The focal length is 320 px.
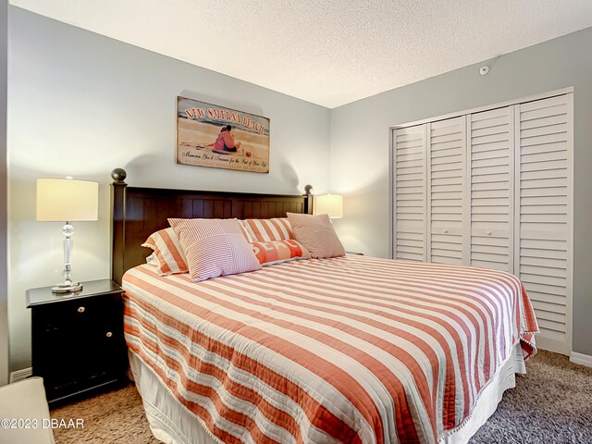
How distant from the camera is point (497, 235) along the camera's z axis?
2.84 metres

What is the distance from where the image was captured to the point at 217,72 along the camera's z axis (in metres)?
3.00

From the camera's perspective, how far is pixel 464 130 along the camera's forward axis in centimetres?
301

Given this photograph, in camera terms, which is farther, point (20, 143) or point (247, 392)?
point (20, 143)

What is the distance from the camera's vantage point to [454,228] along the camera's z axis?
3.12 meters

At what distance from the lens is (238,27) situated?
229 centimetres

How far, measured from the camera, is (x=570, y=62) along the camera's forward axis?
2410 millimetres

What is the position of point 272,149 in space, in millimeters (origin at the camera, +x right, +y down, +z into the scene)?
(-259, -798, 3467)

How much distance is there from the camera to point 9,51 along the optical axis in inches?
79.5

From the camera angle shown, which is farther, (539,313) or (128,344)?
(539,313)

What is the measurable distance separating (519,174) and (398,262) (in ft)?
4.25

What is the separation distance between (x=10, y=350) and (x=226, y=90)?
2612 millimetres

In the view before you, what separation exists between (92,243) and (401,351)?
230 cm

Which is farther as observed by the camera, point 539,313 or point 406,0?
point 539,313

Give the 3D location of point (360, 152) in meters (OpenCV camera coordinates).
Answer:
(0.77, -0.84, 3.79)

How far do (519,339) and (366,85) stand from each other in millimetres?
2675

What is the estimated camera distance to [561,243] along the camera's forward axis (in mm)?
2490

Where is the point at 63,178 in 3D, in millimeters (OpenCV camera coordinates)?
(-1623, -307, 2201)

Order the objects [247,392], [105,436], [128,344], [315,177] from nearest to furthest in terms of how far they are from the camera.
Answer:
1. [247,392]
2. [105,436]
3. [128,344]
4. [315,177]

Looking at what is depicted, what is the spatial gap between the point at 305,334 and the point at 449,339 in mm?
525

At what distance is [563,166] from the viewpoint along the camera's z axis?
2.47m

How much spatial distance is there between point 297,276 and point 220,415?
105 centimetres

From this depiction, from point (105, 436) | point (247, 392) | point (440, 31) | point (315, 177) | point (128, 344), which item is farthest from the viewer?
point (315, 177)
